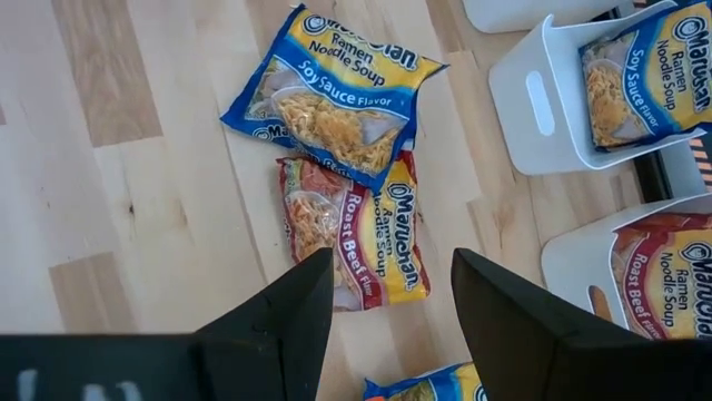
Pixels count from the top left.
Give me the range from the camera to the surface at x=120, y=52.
0.260 m
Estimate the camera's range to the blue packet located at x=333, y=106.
0.263 m
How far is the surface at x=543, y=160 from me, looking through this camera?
0.334 m
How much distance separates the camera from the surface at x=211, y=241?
0.269 m
